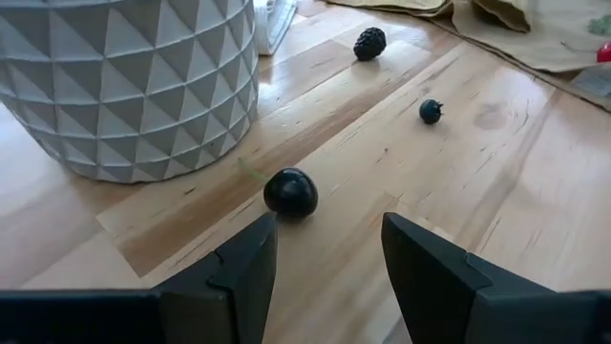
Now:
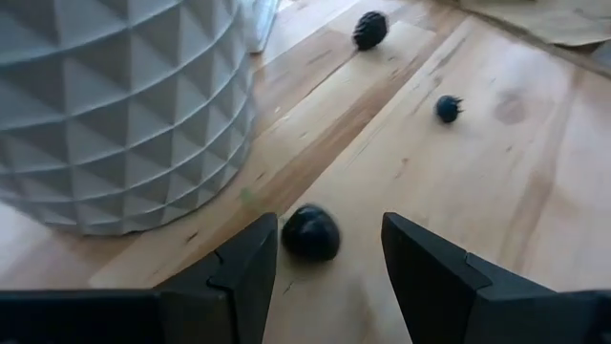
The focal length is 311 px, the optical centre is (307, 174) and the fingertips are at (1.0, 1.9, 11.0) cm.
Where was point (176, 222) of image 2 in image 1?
[177, 178]
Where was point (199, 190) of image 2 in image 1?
[200, 150]
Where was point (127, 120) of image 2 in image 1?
[150, 69]
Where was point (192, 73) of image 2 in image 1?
[205, 42]
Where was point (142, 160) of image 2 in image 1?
[156, 107]
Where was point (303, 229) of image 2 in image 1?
[284, 187]
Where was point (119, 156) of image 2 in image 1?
[137, 100]
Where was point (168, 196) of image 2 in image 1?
[173, 148]
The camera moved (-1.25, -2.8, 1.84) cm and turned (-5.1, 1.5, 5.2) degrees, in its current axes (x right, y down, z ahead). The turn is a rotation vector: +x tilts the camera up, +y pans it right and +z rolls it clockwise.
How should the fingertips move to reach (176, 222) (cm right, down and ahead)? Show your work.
Match in image 1: (177, 178)
Lens distortion: small
With the camera's turn undone = (177, 178) rotated by (5.1, -1.5, -5.2) degrees = (167, 163)
Shift in y = 163 - 222 = -59 px
Pixels from centre = 163 - 174 = -11 px
Depth = (focal length * move down - pixels from centre * move ahead) / shift = (311 * (-2.8) - (-11) * 1.84) / (-59) = (-870.8 - (-20.24)) / (-59) = -850.56 / (-59) = 14.4 cm
Right of the camera = (x - centre x) * depth / focal length = (176 - 307) * 14.4 / 311 = -6.1 cm
Down from the camera = (y - centre y) * depth / focal length = (222 - 174) * 14.4 / 311 = 2.2 cm
Offset = (right, down, depth) - fingertips = (-6.1, 2.2, 14.4) - (1.0, 1.9, 11.0) = (-7.1, 0.3, 3.4) cm
Is that point where the fingertips would close? no
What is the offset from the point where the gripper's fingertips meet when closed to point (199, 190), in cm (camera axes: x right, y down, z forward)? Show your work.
Match in image 1: (200, 150)
Lens distortion: small
With the camera's turn undone = (200, 150) rotated by (5.1, -1.5, -5.2) degrees = (187, 132)
Shift in y = 132 - 190 = -58 px
Pixels from centre = 132 - 174 = -42 px
Depth = (focal length * move down - pixels from centre * move ahead) / shift = (311 * (-2.8) - (-42) * 1.84) / (-58) = (-870.8 - (-77.28)) / (-58) = -793.52 / (-58) = 13.7 cm
Right of the camera = (x - centre x) * depth / focal length = (199 - 307) * 13.7 / 311 = -4.8 cm
Down from the camera = (y - centre y) * depth / focal length = (190 - 174) * 13.7 / 311 = 0.7 cm
Offset = (right, down, depth) - fingertips = (-4.8, 0.7, 13.7) - (1.0, 1.9, 11.0) = (-5.8, -1.2, 2.7) cm
Is that point where the fingertips would close? no
